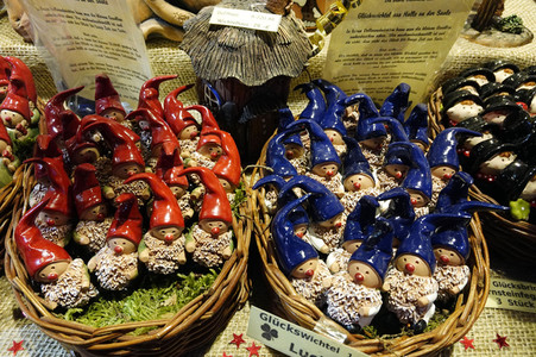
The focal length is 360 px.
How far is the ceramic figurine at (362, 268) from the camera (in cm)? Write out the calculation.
Endpoints: (393, 230), (328, 317)
True size ~ 8.0 cm
Size in pixels = sqrt((393 - 328)**2 + (317 - 230)**2) = 109 px
Depth = focal length * true size / size in pixels = 360 * 8.0 / 109 = 26.4 cm
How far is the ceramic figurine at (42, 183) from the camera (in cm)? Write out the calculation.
Endpoints: (42, 133), (36, 203)
True size ~ 6.8 cm
Size in pixels = sqrt((42 - 36)**2 + (203 - 133)**2) = 70 px
Depth = focal length * true size / size in pixels = 360 * 6.8 / 70 = 35.0 cm
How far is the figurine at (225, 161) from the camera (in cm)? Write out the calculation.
Endpoints: (223, 131), (228, 192)
True size ~ 5.9 cm
Size in pixels = sqrt((228 - 223)**2 + (192 - 131)**2) = 61 px
Depth = focal length * true size / size in pixels = 360 * 5.9 / 61 = 34.8 cm
